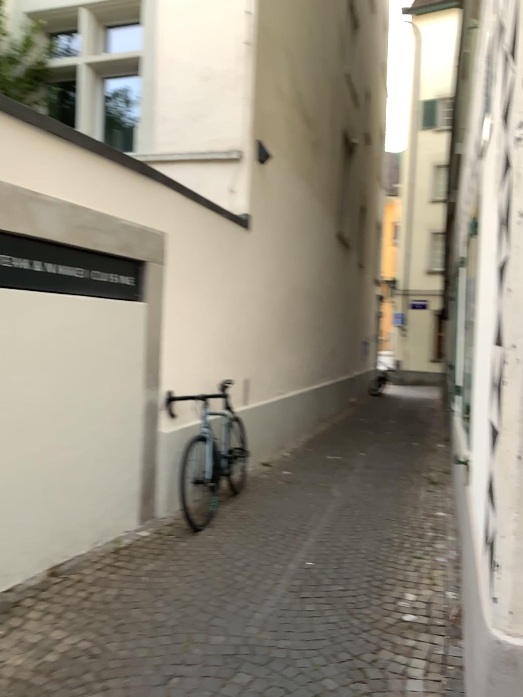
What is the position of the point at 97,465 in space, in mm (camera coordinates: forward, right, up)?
(3793, -1050, -755)

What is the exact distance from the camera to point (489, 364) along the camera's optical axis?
185 cm

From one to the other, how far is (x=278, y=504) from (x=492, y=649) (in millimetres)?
3316

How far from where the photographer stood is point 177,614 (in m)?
2.99

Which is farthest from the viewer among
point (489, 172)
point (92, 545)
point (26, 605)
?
point (92, 545)

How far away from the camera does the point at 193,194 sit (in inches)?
190

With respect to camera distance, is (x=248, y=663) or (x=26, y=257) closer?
(x=248, y=663)

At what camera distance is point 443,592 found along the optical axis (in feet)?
10.7

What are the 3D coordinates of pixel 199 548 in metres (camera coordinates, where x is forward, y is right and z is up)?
(3.87, -0.41, -1.31)

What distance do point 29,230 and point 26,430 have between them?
42.5 inches

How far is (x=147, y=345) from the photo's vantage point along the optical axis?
4.26 m

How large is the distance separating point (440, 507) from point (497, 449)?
11.3ft

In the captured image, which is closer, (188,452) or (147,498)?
(147,498)

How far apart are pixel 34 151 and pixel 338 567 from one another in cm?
299

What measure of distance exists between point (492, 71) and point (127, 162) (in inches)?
99.7

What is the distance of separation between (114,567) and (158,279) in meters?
1.97

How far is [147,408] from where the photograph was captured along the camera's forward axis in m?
4.29

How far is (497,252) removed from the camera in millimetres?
1904

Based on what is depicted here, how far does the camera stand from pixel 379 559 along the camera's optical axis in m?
3.79

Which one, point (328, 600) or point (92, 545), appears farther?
point (92, 545)

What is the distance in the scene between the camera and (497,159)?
74.8 inches

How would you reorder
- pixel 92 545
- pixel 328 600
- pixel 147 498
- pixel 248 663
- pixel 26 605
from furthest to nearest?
1. pixel 147 498
2. pixel 92 545
3. pixel 328 600
4. pixel 26 605
5. pixel 248 663

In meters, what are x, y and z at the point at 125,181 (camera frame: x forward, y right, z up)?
(3.90, -0.90, 1.11)
